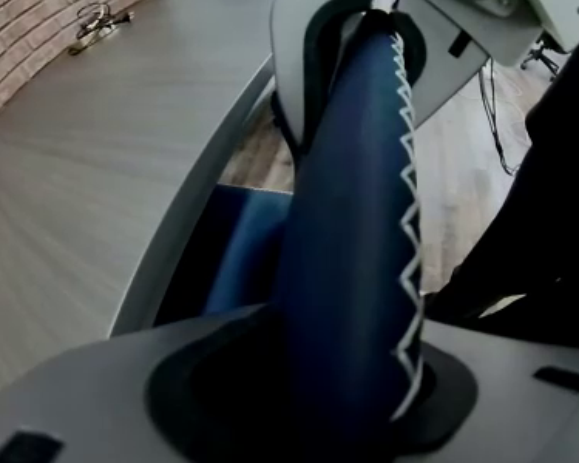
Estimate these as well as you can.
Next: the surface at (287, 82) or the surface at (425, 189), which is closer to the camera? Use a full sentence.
Measured from the camera, the closer of the surface at (287, 82) and the surface at (425, 189) is the surface at (287, 82).

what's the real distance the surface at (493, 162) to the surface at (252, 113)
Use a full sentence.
The segment joining the surface at (493, 162) and the surface at (252, 113) has a length of 1294 millimetres.

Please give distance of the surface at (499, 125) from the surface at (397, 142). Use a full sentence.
As the crow flies, the surface at (499, 125) to the surface at (397, 142) is 1597 millimetres.

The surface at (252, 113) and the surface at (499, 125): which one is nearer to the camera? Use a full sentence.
Comparing the surface at (252, 113) and the surface at (499, 125), the smaller distance from the camera belongs to the surface at (252, 113).

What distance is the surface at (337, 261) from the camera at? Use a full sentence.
Measured from the camera, the surface at (337, 261) is 82 millimetres away.

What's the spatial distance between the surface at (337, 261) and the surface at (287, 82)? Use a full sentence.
The surface at (287, 82) lies at a distance from the surface at (337, 261) of about 91 millimetres.

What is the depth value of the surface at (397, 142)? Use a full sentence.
In this image, the depth of the surface at (397, 142) is roughly 82 millimetres.

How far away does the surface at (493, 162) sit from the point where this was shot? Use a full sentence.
Looking through the camera, the surface at (493, 162) is about 897 millimetres away.

